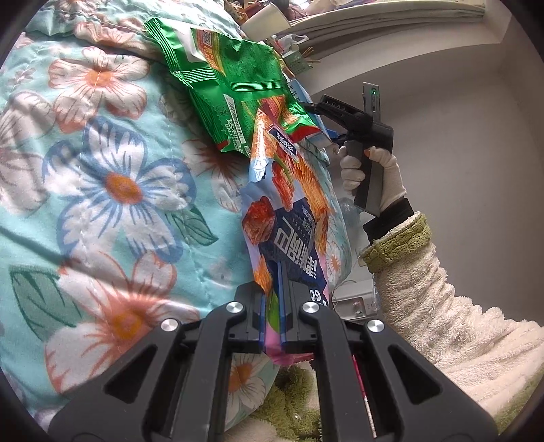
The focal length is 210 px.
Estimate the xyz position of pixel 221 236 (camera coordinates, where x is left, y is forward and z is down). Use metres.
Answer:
(0.030, 0.115, 0.011)

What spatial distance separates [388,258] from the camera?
11.39 inches

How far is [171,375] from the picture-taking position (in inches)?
1.79

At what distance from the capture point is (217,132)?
122mm

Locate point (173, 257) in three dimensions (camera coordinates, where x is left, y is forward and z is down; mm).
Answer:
(44, 84, 18)

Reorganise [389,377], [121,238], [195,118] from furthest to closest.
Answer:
[195,118]
[121,238]
[389,377]

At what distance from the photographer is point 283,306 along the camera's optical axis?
8.4cm

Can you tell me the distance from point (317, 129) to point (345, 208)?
1406 mm

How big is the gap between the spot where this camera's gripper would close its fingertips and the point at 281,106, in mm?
197

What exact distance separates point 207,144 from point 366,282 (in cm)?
182.8

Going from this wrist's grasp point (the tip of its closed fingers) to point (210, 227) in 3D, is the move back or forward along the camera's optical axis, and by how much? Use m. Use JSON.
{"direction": "back", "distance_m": 0.019}

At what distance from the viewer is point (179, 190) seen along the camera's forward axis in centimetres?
9.9

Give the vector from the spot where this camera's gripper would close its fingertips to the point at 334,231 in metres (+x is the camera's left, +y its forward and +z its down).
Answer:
(-0.096, 0.194, -0.010)

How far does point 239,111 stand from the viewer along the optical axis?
16.9 centimetres

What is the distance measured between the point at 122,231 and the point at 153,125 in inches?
2.43

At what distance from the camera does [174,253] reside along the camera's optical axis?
3.35 inches

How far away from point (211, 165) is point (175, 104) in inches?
1.92

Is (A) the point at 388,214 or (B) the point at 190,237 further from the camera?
(A) the point at 388,214

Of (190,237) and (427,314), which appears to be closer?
(190,237)

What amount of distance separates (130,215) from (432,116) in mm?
2140

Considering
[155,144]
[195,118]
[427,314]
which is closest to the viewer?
[155,144]

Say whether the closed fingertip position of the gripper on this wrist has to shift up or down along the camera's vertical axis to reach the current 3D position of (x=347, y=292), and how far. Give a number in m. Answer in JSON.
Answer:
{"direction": "down", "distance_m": 0.619}

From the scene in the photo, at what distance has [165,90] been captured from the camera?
0.337ft

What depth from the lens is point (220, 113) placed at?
0.125m

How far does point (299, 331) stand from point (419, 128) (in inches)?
79.56

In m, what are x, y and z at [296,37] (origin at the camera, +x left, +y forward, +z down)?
(-0.152, 0.989, -1.169)
